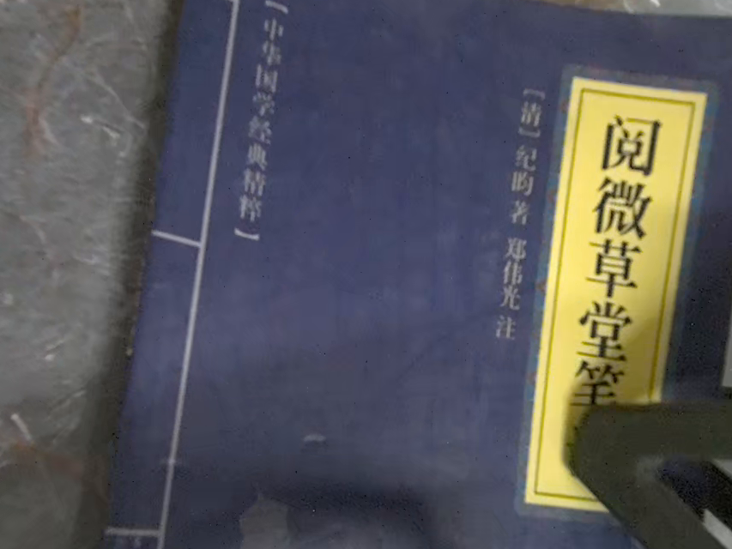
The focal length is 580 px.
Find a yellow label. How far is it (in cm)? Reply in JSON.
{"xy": [633, 126], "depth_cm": 13.1}
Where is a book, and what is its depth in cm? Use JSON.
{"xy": [456, 173], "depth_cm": 12.9}
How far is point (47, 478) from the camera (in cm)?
10.1
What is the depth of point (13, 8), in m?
0.107
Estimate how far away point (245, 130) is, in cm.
11.7
